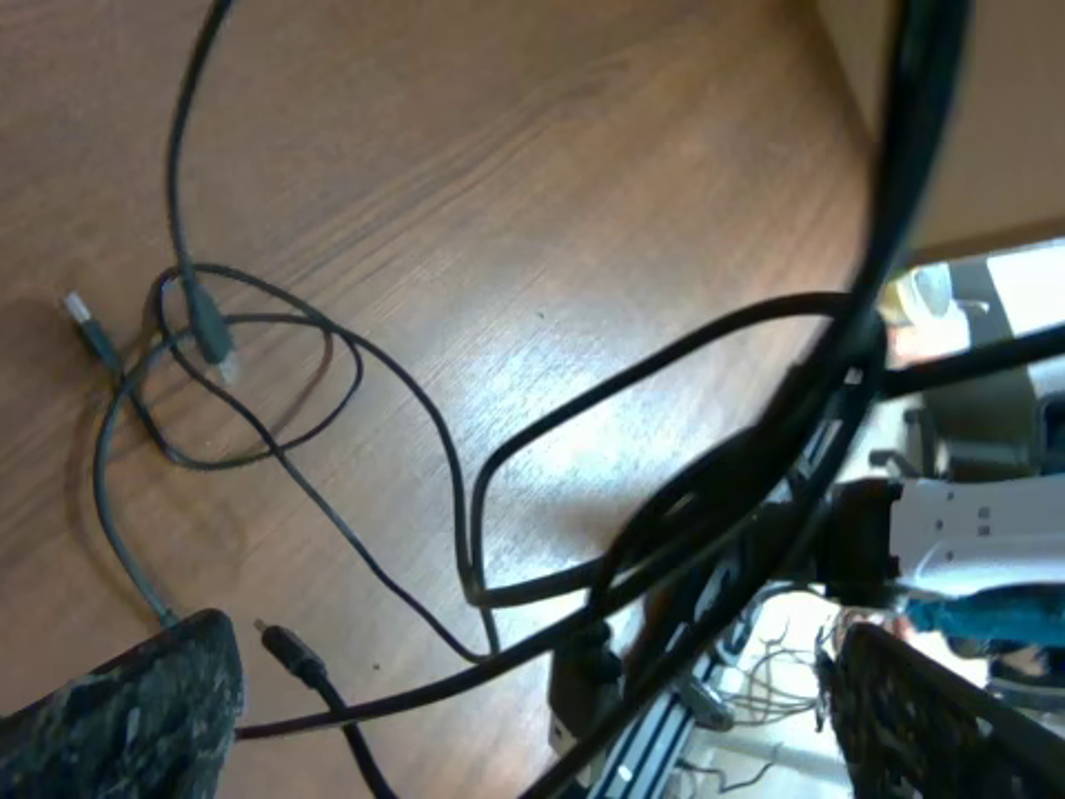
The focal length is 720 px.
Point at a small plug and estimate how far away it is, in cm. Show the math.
Location: (280, 642)
Edges: (259, 620), (323, 684)
Size in pixels = sqrt((323 - 259)**2 + (684 - 620)**2) = 91 px
Actual size ~ 4.5 cm
Depth = focal length * actual size / size in pixels = 720 * 4.5 / 91 = 35.6 cm
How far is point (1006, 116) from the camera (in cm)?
77.7
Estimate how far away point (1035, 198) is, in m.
0.814
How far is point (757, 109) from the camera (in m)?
0.695
